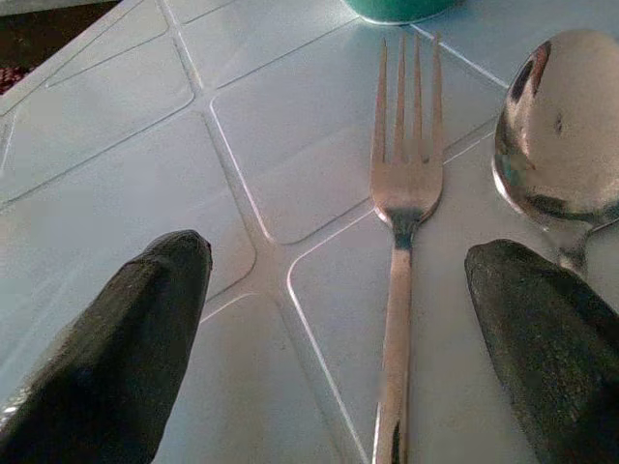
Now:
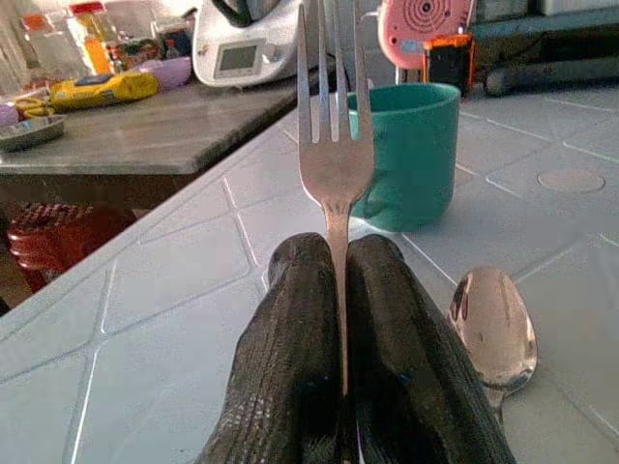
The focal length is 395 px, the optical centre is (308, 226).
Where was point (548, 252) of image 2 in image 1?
out of view
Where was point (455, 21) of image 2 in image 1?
out of view
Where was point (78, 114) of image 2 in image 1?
out of view
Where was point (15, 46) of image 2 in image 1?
out of view
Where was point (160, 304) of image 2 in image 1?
[70, 157]
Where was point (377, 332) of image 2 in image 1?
on the gripper
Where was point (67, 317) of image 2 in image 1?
out of view
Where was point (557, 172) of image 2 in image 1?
out of view
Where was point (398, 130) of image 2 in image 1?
out of view
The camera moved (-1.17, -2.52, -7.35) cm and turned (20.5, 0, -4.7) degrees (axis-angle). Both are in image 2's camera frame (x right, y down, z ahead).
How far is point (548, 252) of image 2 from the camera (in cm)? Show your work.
Match in image 1: out of view, so can't triangulate
Estimated depth ≈ 23.6 cm
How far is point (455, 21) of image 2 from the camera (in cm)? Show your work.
Match in image 1: out of view, so can't triangulate
Estimated depth ≈ 56.0 cm
